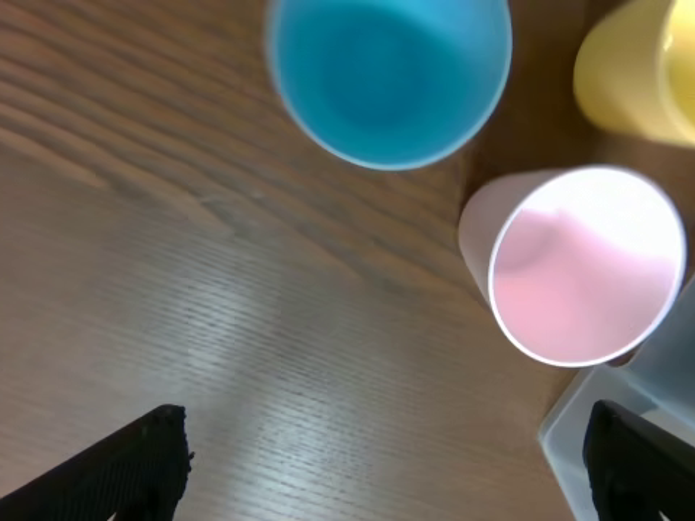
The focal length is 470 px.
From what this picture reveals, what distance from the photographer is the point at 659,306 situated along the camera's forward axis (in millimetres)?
178

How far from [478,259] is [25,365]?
245 mm

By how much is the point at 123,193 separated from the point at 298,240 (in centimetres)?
9.0

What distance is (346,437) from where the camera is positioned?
0.928ft

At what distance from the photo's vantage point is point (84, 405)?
27.0 cm

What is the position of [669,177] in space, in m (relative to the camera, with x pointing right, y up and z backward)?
(0.181, 0.047, -0.250)

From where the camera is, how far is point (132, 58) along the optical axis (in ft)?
0.744

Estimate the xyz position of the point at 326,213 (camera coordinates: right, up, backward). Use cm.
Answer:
(-1.0, 2.5, -24.8)

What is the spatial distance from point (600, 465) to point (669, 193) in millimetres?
227

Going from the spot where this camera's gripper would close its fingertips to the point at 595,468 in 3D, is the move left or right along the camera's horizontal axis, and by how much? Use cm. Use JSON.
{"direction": "right", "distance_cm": 4.4}

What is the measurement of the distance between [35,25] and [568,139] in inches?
10.41

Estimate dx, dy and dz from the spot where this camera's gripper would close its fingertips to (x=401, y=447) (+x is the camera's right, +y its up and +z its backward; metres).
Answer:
(0.029, -0.081, -0.191)

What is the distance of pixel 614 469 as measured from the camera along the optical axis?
0.081m

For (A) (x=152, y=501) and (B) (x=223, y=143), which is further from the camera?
(B) (x=223, y=143)

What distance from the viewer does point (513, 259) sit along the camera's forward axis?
0.820ft

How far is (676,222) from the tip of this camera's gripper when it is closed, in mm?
146

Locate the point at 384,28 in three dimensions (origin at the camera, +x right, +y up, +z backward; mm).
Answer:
(18, 111, -224)

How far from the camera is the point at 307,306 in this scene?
261 mm

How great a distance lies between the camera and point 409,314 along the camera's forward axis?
26.4 centimetres

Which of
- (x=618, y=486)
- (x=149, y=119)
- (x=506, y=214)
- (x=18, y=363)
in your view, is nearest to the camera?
(x=618, y=486)

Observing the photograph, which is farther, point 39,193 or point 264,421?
point 264,421

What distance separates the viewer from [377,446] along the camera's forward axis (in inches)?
11.23

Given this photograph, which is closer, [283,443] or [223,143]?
[223,143]

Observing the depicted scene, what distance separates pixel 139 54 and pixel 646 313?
0.252 m

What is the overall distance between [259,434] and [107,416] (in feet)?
0.280

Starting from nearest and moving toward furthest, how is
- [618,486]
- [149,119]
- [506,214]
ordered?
[618,486]
[506,214]
[149,119]

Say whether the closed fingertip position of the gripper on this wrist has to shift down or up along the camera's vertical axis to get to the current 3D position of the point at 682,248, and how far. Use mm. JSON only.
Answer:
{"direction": "up", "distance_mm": 39}
